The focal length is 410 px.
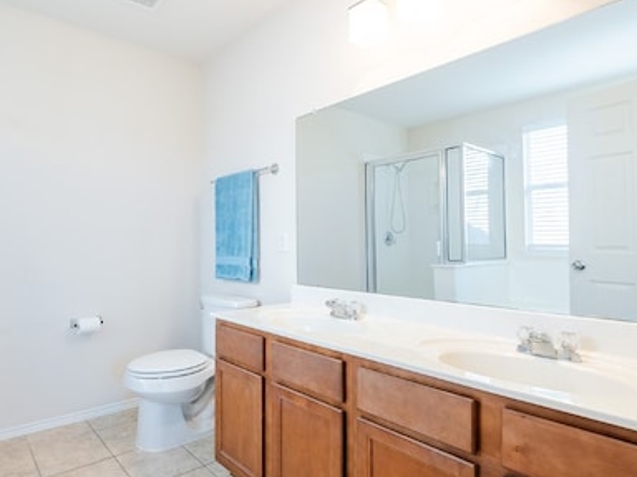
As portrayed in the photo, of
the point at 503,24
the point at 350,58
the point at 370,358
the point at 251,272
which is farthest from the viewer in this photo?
the point at 251,272

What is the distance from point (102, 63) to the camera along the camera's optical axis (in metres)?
2.39

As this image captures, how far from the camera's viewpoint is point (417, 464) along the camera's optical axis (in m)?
1.20

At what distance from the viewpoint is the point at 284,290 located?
91.1 inches

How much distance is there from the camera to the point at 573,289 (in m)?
1.45

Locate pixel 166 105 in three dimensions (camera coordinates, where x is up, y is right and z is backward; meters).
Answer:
(0.95, -1.09, -2.74)

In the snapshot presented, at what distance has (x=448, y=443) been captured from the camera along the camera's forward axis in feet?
3.73

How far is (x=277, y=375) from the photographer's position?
1.57 metres

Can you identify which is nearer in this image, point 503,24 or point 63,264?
point 503,24

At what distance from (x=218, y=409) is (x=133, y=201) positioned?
1.48 metres

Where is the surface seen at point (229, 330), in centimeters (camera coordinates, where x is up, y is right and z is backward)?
(-41, -41, -178)

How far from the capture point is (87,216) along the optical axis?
7.62 feet

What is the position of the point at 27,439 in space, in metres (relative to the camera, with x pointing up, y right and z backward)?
(-1.13, -1.63, -2.01)

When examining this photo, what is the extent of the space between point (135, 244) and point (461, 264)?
6.41 feet

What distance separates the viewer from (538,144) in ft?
4.95

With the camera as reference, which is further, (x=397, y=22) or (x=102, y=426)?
(x=102, y=426)

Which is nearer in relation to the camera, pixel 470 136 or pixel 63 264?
pixel 470 136

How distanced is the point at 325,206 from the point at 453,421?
1.24 m

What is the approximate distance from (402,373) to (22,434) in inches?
86.2

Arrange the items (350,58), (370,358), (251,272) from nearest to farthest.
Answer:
(370,358) < (350,58) < (251,272)

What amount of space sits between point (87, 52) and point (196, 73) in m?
0.80

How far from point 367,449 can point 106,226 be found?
2.01 meters

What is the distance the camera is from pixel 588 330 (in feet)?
4.61
